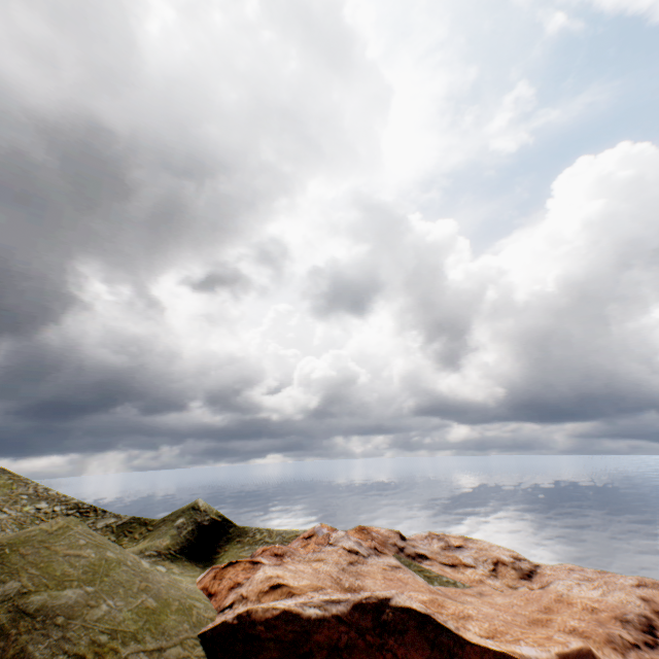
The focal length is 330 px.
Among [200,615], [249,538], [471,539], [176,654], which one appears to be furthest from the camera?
[471,539]

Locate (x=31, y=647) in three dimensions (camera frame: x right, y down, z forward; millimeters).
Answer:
(-10602, 11298, 11719)

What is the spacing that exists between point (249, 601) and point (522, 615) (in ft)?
68.9

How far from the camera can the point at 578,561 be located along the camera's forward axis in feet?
215

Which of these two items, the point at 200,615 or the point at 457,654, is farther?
the point at 200,615

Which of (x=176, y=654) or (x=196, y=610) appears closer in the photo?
(x=176, y=654)

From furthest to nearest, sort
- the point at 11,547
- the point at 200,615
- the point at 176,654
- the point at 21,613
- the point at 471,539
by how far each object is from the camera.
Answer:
the point at 471,539 → the point at 200,615 → the point at 11,547 → the point at 176,654 → the point at 21,613

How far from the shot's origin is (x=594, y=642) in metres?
20.9

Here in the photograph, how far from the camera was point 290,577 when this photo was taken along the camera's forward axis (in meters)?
20.3

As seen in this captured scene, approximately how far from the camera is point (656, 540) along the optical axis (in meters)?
76.3

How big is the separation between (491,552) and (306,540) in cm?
2252

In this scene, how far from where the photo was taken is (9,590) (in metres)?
13.3

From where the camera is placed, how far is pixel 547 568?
120 ft

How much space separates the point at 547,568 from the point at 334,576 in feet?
95.7

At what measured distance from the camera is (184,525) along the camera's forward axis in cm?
3384

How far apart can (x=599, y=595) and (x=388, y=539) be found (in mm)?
18599

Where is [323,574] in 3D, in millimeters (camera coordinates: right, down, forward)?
(-387, 16699, 22500)

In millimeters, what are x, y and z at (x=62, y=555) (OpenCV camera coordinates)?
(-12912, 10921, 15922)

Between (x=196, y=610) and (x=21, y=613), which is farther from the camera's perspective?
(x=196, y=610)

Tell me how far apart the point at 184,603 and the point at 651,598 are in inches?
1495

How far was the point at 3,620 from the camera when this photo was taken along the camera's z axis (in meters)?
12.2

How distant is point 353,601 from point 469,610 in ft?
29.1

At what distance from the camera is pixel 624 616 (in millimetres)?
24703
